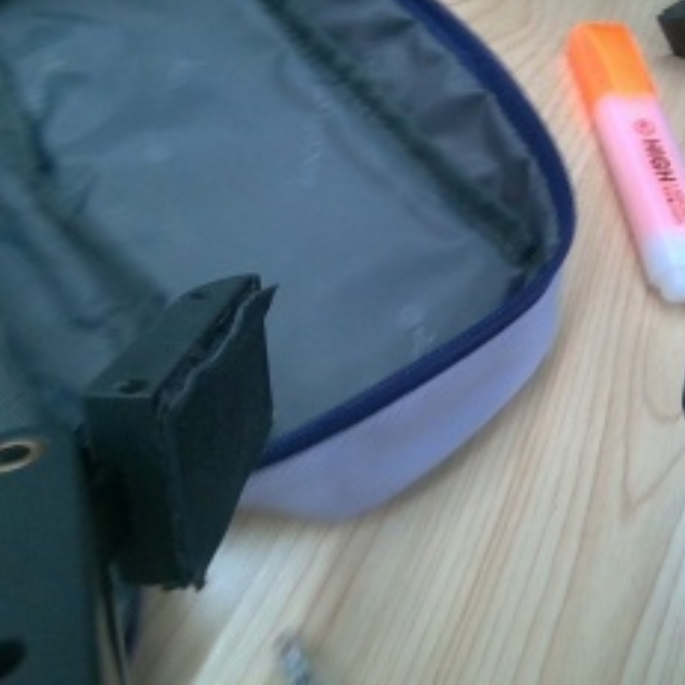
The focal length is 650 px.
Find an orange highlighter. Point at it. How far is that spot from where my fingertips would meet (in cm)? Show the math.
Where the fingertips would meet: pixel (496, 340), depth ≈ 11.2 cm
Orange highlighter: pixel (680, 247), depth ≈ 19.8 cm
Ahead = object depth − fingertip depth = 19.8 − 11.2 = 8.6 cm
Right of the fingertips ≈ 6.5 cm
Down from the fingertips ≈ -2.7 cm
Distance = √(ahead² + right² + down²) = √(8.6² + 6.5² + (-2.7)²) = 11.1 cm
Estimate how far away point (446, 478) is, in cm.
16.9
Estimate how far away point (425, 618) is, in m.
0.15
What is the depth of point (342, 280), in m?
0.18
